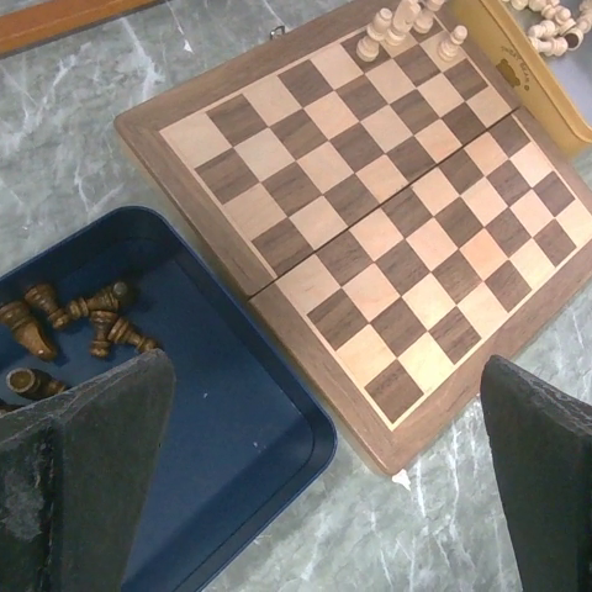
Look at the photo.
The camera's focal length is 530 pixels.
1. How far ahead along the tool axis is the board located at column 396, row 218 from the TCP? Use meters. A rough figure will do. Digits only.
0.20
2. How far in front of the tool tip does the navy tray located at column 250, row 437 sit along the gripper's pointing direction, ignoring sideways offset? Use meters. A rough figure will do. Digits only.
0.06
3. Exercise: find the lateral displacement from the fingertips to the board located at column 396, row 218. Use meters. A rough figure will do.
right: 0.04
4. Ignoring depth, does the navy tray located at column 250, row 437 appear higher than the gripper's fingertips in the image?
no
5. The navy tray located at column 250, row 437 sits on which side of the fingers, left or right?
left
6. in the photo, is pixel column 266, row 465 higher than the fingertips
no
